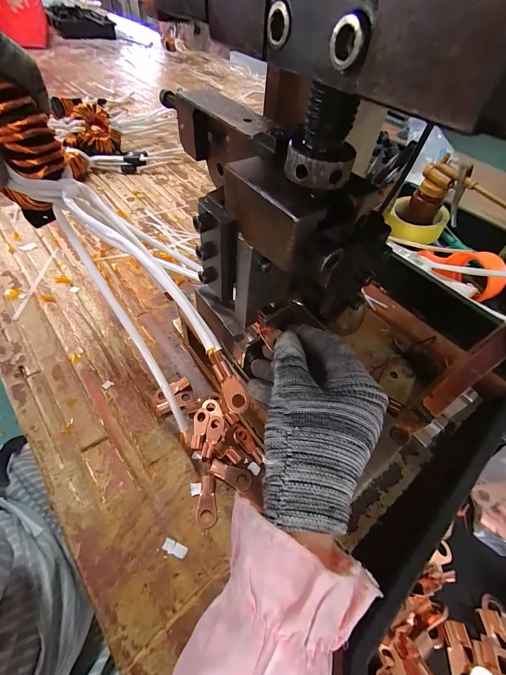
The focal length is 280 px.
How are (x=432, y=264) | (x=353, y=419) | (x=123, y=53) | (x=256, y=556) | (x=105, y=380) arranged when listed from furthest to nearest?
(x=123, y=53) → (x=432, y=264) → (x=105, y=380) → (x=353, y=419) → (x=256, y=556)

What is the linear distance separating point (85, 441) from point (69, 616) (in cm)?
17.4

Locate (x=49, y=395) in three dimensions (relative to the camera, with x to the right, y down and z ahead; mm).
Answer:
(-225, 65, 316)

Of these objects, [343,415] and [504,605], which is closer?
[343,415]

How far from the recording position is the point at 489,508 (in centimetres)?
27.1

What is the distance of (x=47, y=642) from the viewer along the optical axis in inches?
10.11

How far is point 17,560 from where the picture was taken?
278mm

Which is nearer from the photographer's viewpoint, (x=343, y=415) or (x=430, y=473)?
(x=343, y=415)

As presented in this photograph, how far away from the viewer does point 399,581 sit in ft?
0.63

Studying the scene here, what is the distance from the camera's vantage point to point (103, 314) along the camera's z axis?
0.39 meters

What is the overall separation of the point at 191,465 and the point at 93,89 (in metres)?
1.20

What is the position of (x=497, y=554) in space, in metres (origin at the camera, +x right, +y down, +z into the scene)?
(0.221, 0.197, 0.258)

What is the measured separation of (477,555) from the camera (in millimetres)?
258

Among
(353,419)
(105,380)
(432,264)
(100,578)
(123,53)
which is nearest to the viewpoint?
(353,419)

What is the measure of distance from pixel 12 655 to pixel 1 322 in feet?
1.11

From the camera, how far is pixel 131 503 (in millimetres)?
265

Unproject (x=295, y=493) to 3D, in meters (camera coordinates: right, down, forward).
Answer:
(0.021, 0.076, 0.138)

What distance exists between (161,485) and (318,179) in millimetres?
286

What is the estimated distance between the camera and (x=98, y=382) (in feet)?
1.09

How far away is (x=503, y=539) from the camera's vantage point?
0.845ft

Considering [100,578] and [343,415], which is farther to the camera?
[100,578]

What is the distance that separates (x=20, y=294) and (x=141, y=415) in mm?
259

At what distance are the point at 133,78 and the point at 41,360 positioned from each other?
3.907ft
